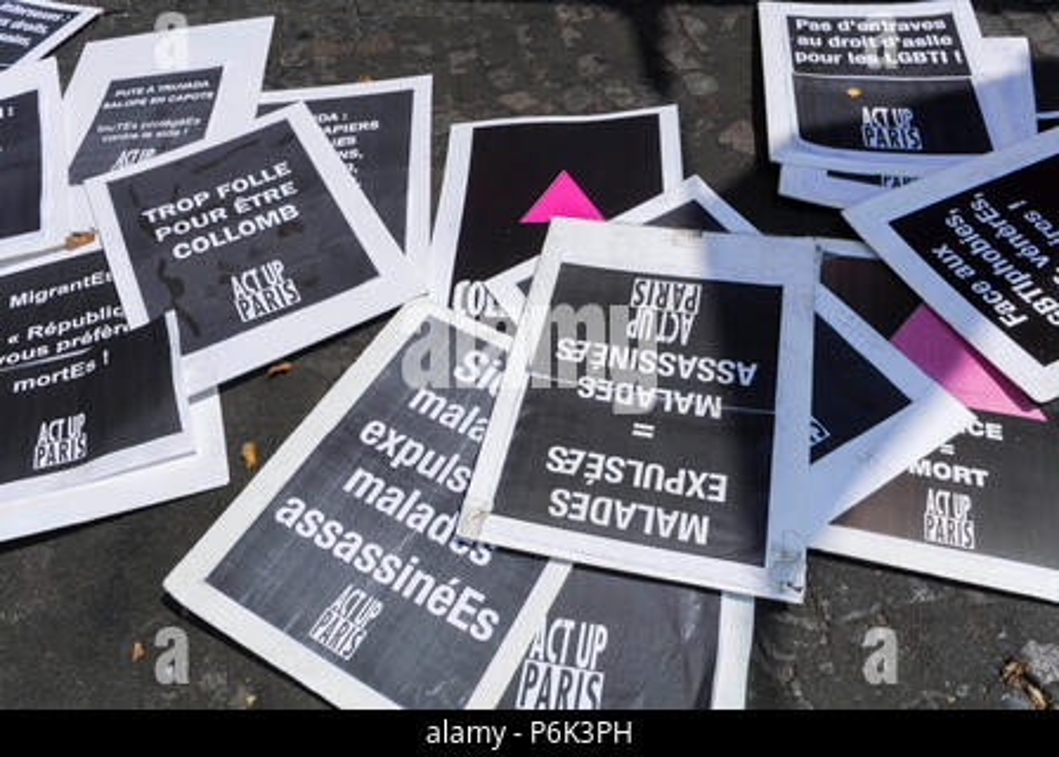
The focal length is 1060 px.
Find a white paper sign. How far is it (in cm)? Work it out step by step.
Location: (379, 538)
Edges: (336, 703), (436, 306)
Span in pixels = √((436 − 336)² + (703 − 306)²) = 409 px
Real span ≈ 54.0 cm
Distance from the camera = focal length × real span / span in pixels = 1060 × 54.0 / 409 = 140.0 cm
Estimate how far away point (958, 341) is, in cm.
151.8
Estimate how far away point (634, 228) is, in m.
1.635
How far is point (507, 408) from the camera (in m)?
1.488
